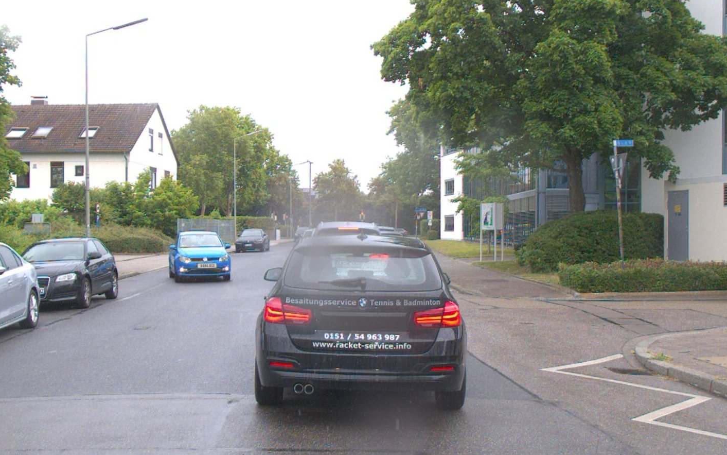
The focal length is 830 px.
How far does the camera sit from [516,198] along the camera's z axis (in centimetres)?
4810

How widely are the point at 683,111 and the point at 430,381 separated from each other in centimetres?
2396

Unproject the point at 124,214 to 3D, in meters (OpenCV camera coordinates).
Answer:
(-15.09, -0.77, 51.65)

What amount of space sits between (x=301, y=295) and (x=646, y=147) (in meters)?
23.0

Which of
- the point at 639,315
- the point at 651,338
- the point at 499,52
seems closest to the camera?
the point at 651,338

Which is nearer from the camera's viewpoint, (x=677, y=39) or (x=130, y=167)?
(x=677, y=39)

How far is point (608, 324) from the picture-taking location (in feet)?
46.9

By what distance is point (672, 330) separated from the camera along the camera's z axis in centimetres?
1384

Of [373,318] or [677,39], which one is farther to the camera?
[677,39]

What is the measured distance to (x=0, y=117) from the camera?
27.1m

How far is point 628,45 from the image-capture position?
27359mm

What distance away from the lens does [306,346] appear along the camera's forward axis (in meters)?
6.24

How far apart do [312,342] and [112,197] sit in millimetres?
47812

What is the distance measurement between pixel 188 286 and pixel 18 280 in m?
10.1

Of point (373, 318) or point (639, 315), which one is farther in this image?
point (639, 315)

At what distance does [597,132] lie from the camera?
24.2m

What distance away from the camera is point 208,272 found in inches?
967

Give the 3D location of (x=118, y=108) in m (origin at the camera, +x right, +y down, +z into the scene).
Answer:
(-18.37, -8.47, 61.39)

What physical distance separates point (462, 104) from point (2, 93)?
49.8ft

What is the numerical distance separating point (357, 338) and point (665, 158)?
2255 cm

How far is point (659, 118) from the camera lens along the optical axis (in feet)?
103

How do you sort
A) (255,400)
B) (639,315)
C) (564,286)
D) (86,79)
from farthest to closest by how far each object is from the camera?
(86,79)
(564,286)
(639,315)
(255,400)

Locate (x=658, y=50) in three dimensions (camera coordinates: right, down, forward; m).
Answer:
(9.53, -5.47, 27.43)
